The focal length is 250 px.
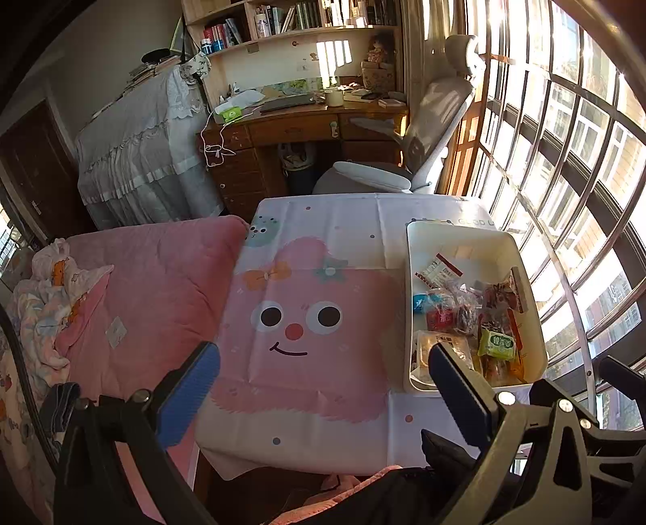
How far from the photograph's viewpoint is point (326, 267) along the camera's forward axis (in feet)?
1.74

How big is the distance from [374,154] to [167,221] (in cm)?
152.9

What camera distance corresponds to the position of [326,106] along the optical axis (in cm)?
106.8

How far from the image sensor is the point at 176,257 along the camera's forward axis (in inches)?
31.72

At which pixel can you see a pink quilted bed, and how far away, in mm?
[141, 282], 761 mm

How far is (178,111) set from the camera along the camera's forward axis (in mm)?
1087

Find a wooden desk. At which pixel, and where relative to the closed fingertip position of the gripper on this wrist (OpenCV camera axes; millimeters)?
[298,124], offset (-120, -804, 989)

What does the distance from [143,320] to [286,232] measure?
571 millimetres

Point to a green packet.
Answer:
(498,343)

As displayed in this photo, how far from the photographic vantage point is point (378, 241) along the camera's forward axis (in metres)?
0.56

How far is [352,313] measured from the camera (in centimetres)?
45.9

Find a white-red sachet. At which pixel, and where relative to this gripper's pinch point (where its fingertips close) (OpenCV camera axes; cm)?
[437, 268], offset (24.0, -4.5, 34.4)

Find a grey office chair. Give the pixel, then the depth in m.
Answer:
(424, 133), 0.818 m

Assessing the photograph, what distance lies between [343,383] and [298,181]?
161.3 cm

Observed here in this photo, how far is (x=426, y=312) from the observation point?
401mm

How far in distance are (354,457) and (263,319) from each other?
0.31 meters

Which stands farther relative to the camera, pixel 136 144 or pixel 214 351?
pixel 136 144

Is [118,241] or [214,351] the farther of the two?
[118,241]

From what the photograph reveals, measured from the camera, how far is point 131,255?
0.87 metres

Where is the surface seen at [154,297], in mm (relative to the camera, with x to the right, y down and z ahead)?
(-574, 81, 713)

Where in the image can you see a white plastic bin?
(415, 282)

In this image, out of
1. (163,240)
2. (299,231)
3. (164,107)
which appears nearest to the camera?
(299,231)

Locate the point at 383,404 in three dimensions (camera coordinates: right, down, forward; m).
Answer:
(0.099, 0.211, 0.351)
